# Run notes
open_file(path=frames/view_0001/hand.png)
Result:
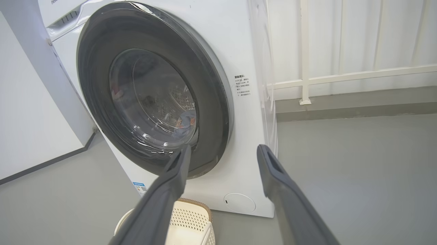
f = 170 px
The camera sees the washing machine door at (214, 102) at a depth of 342 millimeters.
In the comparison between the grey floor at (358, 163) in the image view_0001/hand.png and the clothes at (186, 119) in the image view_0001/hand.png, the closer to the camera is the clothes.
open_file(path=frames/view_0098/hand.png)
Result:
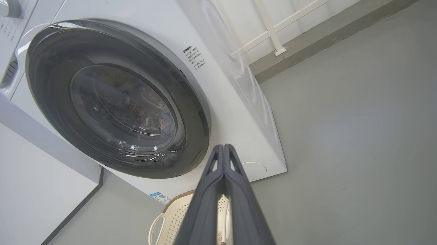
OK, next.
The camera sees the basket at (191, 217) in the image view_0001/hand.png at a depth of 522 millimeters.
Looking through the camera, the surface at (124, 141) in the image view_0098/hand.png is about 524 millimeters away.
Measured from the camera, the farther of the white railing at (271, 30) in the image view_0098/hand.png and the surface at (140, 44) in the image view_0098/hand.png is the white railing at (271, 30) in the image view_0098/hand.png.
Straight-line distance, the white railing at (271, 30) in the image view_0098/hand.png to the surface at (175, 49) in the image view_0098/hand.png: 774 millimeters.
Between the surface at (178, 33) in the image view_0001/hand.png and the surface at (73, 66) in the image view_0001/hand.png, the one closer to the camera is the surface at (178, 33) in the image view_0001/hand.png.
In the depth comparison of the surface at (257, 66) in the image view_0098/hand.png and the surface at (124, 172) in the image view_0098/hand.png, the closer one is the surface at (124, 172) in the image view_0098/hand.png.
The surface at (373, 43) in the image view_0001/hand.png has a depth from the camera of 824 millimeters.
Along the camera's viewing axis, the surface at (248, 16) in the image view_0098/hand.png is 879 millimeters out.
